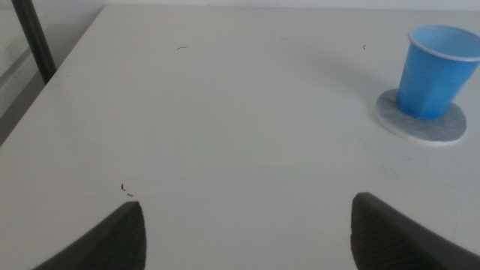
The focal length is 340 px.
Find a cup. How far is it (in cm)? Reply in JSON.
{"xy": [442, 61], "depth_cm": 29.5}
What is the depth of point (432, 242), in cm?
8.3
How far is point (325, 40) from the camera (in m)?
0.487
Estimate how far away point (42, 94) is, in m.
0.370
